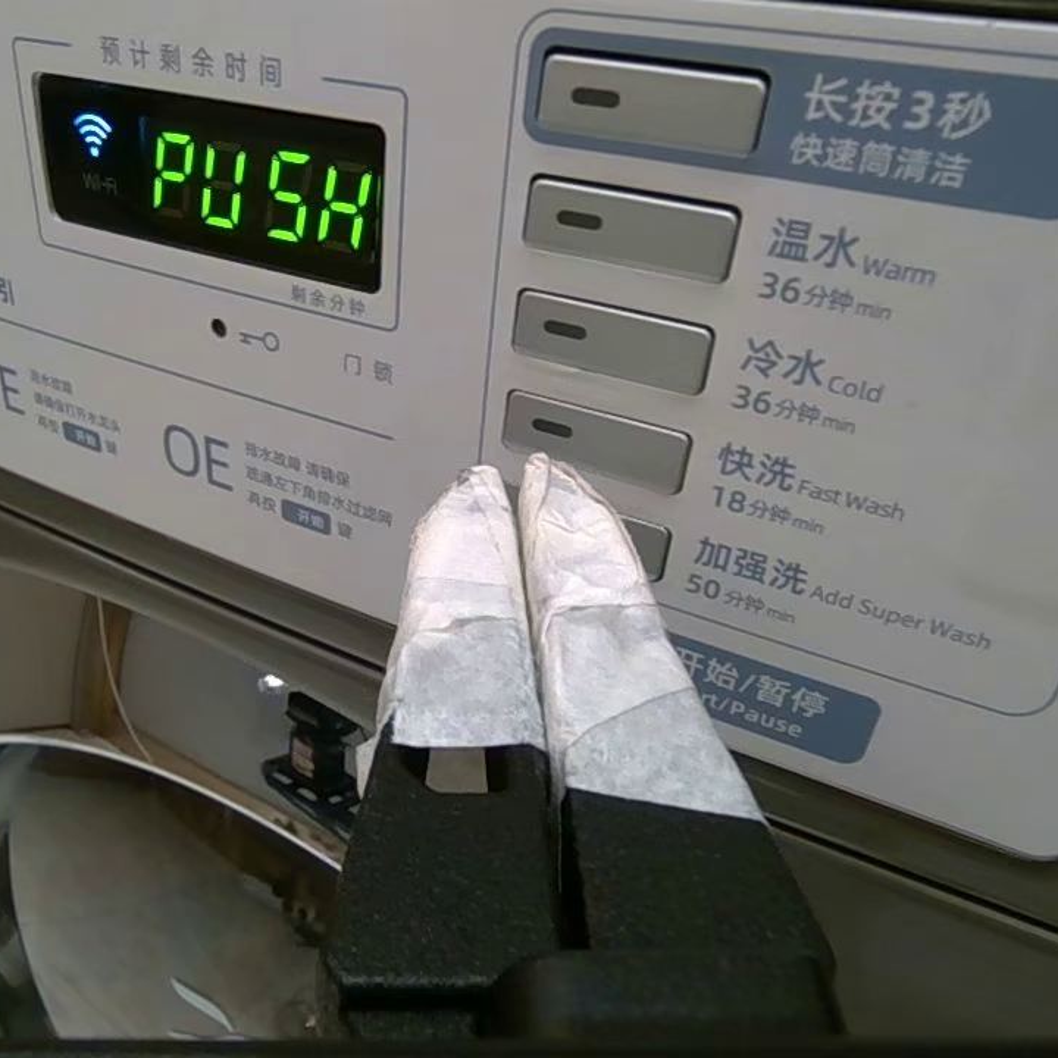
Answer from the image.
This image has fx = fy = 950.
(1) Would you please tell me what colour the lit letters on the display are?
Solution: The lit letters are green.
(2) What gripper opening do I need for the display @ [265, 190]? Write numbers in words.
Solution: twenty-seven millimetres
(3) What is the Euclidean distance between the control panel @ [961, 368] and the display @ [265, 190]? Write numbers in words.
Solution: one hundred fifteen millimetres
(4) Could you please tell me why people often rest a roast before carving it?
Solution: Resting helps the meat hold on to its juices when it is cut.
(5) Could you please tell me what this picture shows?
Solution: A black gripper with its tips wrapped in whitish tape is held in front of the control panel of a washing machine, which has a lit display and a column of buttons.
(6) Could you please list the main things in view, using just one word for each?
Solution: Panel, display, buttons, gripper, tape, door
